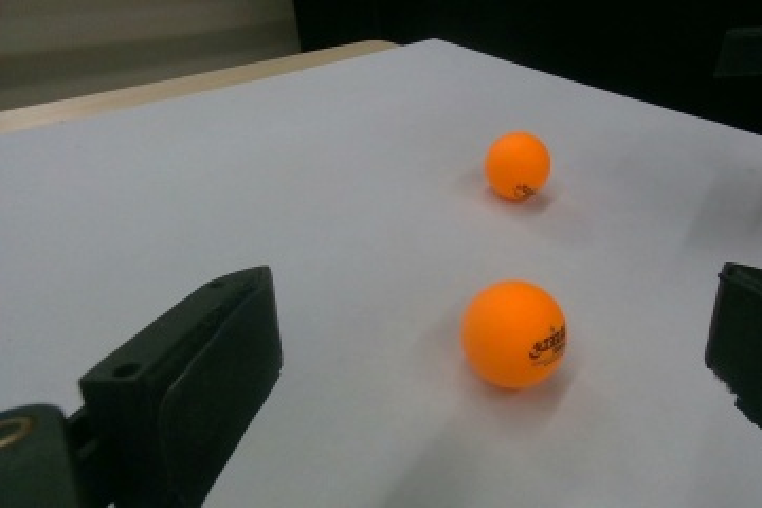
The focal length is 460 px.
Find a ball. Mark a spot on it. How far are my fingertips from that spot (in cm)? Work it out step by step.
Where the fingertips would meet: at (488, 280), depth ≈ 11.2 cm
Ball: at (513, 322), depth ≈ 15.7 cm
Forward = object depth - fingertip depth = 15.7 - 11.2 = 4.5 cm
Right of the fingertips ≈ 1.3 cm
Down from the fingertips ≈ 1.7 cm
Total distance = sqrt(forward^2 + right^2 + down^2) = sqrt(4.5^2 + 1.3^2 + 1.7^2) = 5.0 cm
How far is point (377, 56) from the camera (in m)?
0.49
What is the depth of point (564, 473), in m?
0.15
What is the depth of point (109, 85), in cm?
125.2
